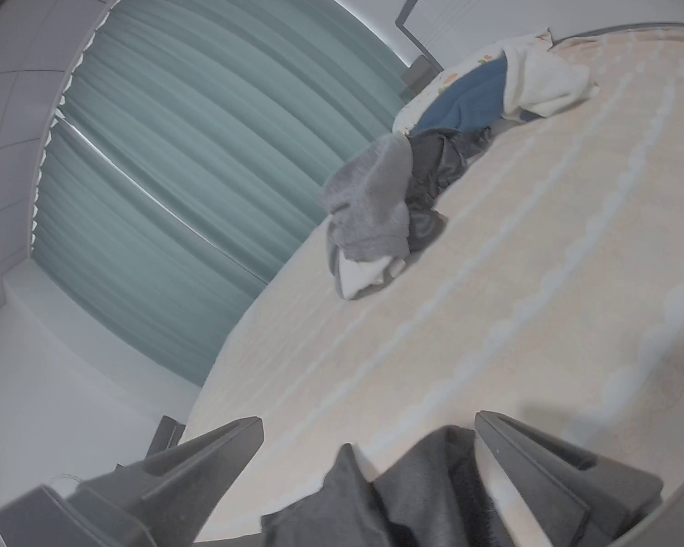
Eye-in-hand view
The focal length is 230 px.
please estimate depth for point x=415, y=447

Approximately 11.4 cm.

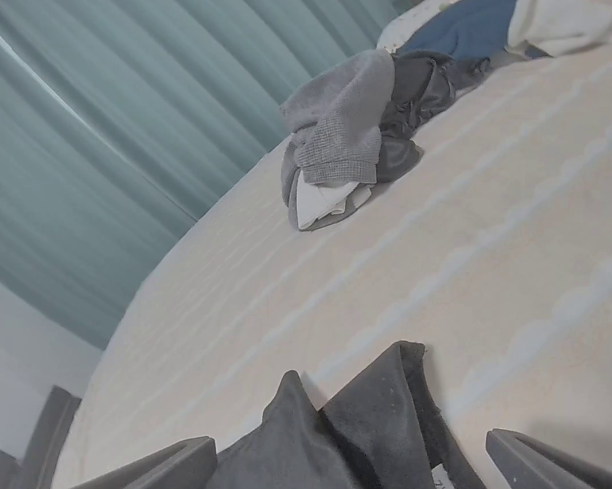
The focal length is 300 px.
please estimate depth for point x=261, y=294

Approximately 35.4 cm.

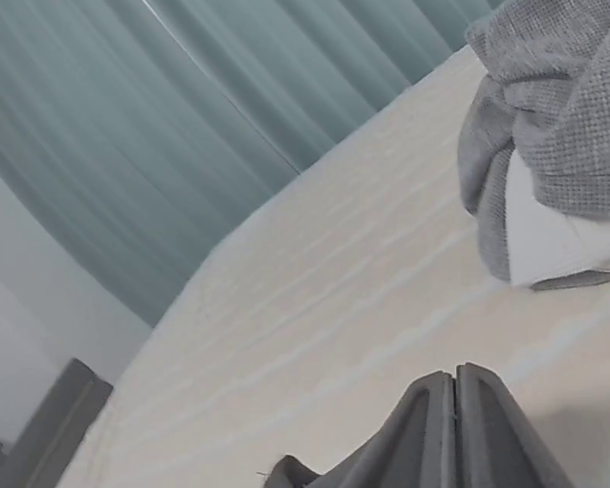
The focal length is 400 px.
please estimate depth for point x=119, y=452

Approximately 69.5 cm.

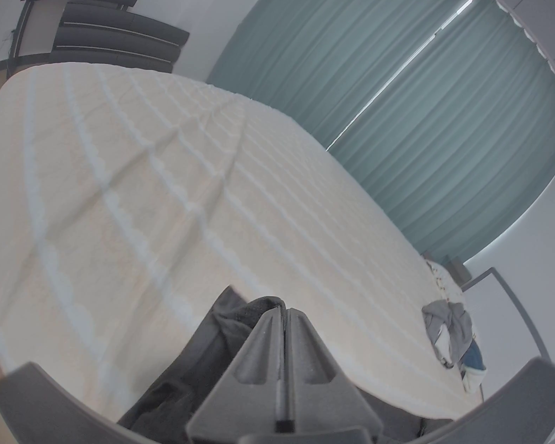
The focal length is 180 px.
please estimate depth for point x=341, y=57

Approximately 114.4 cm.

